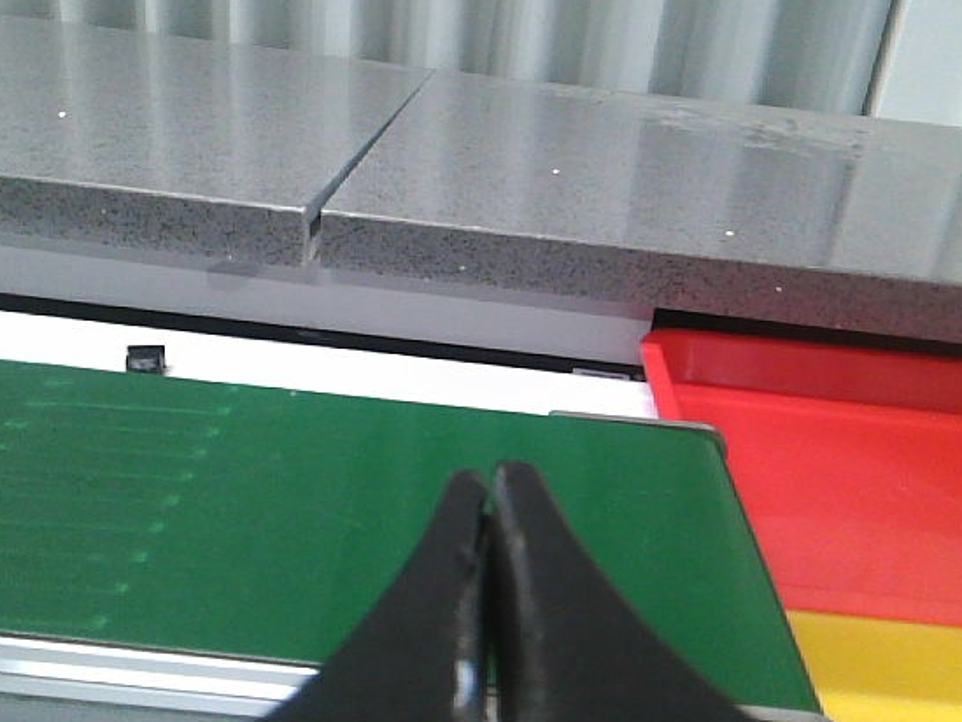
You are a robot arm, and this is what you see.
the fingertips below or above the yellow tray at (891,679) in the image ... above
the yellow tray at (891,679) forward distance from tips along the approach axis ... 6.7 in
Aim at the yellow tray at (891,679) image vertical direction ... down
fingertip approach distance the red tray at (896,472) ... 13.0 in
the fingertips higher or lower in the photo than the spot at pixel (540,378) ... lower
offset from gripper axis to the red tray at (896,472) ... 8.9 in to the right / 7.6 in down
